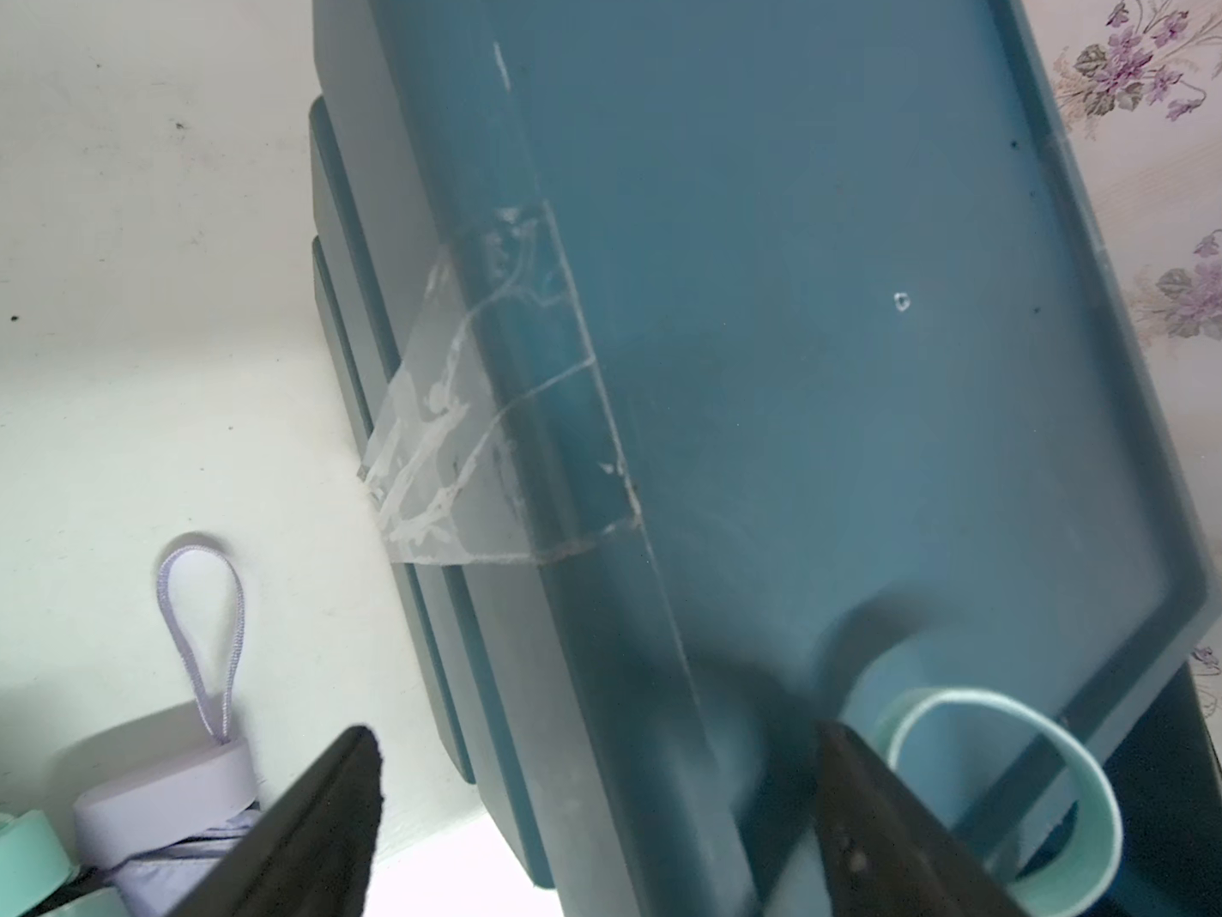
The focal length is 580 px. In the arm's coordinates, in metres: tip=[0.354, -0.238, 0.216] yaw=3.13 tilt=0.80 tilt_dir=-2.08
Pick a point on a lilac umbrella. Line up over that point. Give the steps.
Lilac umbrella: pixel (175, 804)
Spot straight below the gripper: (607, 755)
Offset right in the picture ≈ -0.084 m
Offset up in the picture ≈ -0.051 m
Picture right, in the arm's axes = (cos(yaw), sin(yaw)) = (cos(3.13), sin(3.13)) = (-1.000, 0.012)
Picture up, in the arm's axes = (-sin(yaw), cos(yaw)) = (-0.012, -1.000)
Move = offset right * picture right + offset up * picture up = -0.084 * (-1.000, 0.012) + (-0.051) * (-0.012, -1.000) = (0.085, 0.050) m
New position = tip + move = (0.354, -0.238) + (0.085, 0.050) = (0.439, -0.188) m
Length of the move = sqrt(0.085^2 + 0.050^2) = 0.099 m
Lined up before moving (within 0.02 m)? 0.099 >= 0.02, so no
